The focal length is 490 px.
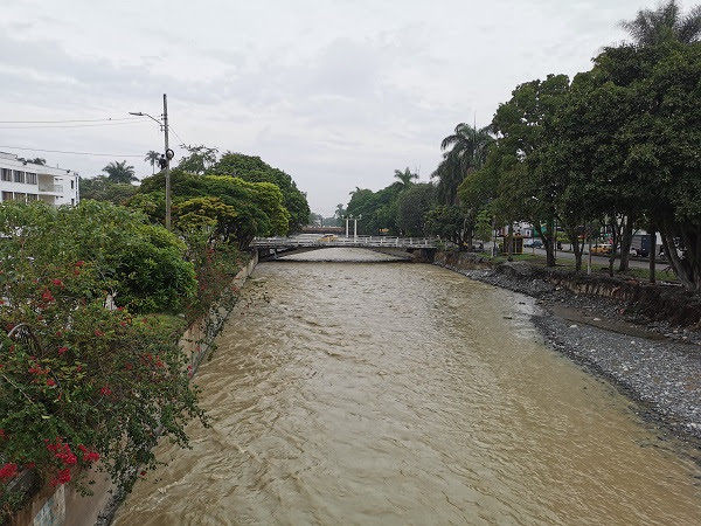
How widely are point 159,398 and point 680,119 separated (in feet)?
51.9

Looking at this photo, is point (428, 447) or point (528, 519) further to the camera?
point (428, 447)

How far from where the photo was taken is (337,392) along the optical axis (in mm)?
11703

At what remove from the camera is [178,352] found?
6801mm

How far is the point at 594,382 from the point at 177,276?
1107 centimetres

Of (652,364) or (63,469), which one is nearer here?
(63,469)

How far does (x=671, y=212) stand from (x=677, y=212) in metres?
2.51

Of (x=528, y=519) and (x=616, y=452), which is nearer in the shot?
(x=528, y=519)

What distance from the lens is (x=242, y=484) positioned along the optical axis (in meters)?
7.75

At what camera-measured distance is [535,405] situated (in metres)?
11.0

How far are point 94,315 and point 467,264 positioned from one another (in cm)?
3699

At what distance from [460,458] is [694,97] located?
525 inches

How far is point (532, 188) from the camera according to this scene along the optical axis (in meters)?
20.8

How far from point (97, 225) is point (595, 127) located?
1575cm

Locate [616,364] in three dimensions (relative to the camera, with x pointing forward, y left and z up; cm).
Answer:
(1348, -734, -279)

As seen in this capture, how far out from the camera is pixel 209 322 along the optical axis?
14758 mm

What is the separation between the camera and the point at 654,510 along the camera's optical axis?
23.8ft

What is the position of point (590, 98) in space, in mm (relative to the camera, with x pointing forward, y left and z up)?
(16750, -8241, 5634)

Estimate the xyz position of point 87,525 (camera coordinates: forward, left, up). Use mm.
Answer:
(6168, 3330, -3315)

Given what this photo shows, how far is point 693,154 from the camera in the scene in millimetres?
13859

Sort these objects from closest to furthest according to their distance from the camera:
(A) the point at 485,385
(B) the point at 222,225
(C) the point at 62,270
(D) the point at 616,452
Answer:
(C) the point at 62,270
(D) the point at 616,452
(A) the point at 485,385
(B) the point at 222,225

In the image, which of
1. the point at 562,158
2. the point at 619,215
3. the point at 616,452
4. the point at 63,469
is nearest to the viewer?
the point at 63,469

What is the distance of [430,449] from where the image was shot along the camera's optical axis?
8.98 meters
